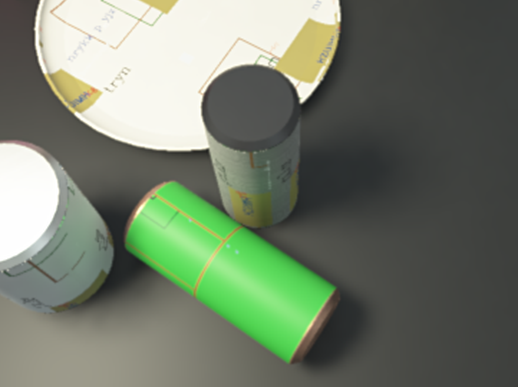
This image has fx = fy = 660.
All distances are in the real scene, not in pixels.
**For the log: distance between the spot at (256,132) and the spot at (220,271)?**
100mm

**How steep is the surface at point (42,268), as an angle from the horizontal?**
90 deg

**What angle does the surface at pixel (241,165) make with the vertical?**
0 deg

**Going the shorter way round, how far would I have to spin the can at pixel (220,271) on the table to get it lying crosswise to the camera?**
35 deg

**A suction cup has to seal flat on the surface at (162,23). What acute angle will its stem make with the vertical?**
0 deg

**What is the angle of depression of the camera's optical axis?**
69 deg

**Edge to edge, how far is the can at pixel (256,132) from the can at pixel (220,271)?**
6mm

